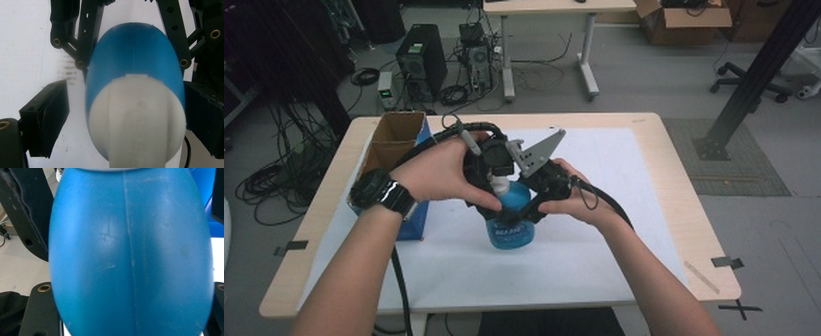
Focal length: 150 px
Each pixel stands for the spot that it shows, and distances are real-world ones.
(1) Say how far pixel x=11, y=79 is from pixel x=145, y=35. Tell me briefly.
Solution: Somewhere around 33.9 cm.
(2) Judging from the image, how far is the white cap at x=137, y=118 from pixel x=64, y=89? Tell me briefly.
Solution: Estimated: 8.1 cm.
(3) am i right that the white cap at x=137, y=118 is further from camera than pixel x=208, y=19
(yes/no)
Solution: No
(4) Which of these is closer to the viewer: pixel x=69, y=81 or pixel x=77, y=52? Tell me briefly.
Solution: Pixel x=77, y=52 is the nearer one.
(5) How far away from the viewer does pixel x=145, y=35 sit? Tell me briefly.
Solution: About 8.0 cm.
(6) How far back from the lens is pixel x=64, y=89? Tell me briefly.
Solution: Depth: 11.4 cm.
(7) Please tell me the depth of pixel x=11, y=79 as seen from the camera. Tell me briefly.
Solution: 32.2 cm or so.
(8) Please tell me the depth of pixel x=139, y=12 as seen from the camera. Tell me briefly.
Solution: 30.0 cm or so.
